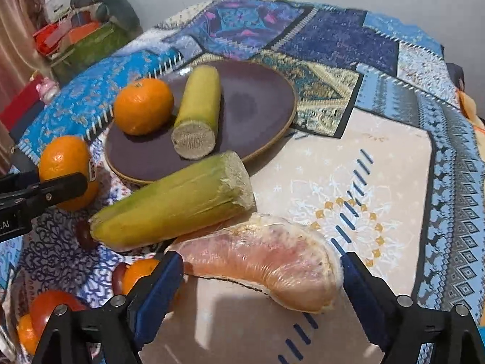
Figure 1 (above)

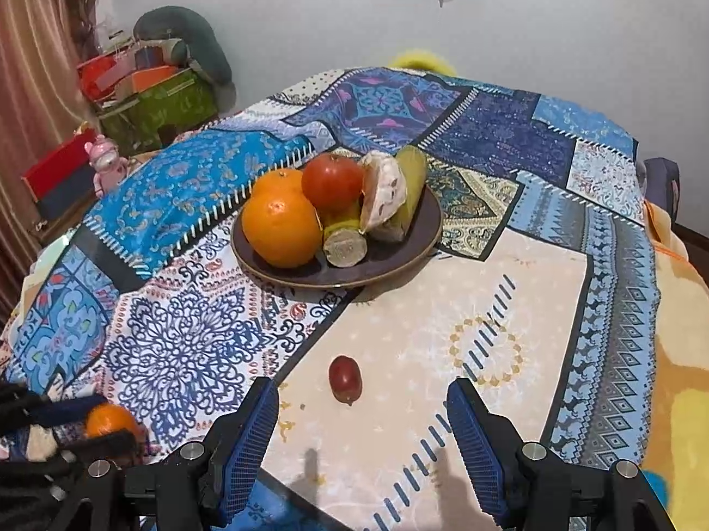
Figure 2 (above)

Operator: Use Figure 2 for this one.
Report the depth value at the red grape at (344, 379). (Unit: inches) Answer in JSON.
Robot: {"answer_in": 7.7}
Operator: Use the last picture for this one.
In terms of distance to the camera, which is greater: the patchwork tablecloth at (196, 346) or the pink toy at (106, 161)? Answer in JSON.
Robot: {"answer": "pink toy"}
